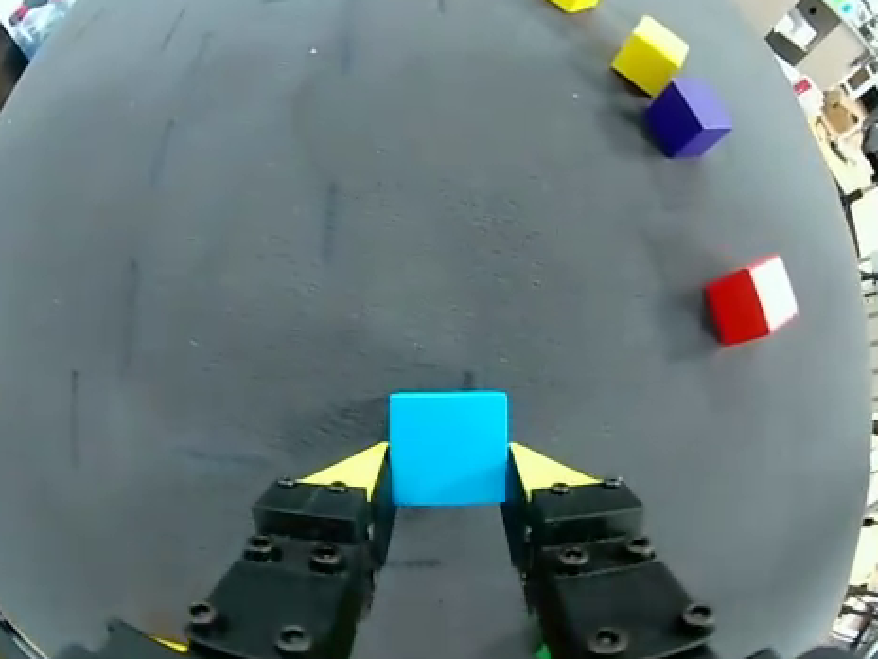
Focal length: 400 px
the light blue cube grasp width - 3 cm
